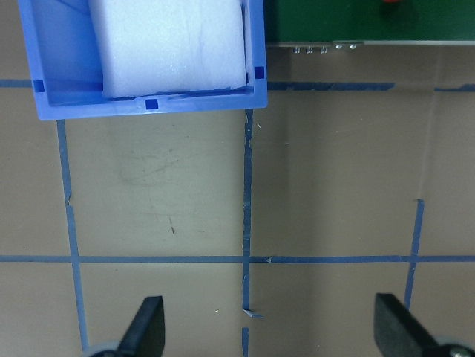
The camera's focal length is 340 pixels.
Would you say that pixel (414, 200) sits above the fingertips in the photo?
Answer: Yes.
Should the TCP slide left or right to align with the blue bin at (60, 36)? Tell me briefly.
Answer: Left, judging by the image.
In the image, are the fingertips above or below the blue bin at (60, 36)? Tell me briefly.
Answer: In the image, the fingertips are below the blue bin at (60, 36).
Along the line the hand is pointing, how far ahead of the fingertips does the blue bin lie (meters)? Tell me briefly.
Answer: About 0.184 m, forward only.
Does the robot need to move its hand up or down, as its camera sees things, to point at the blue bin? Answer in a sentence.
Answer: That's a move up.
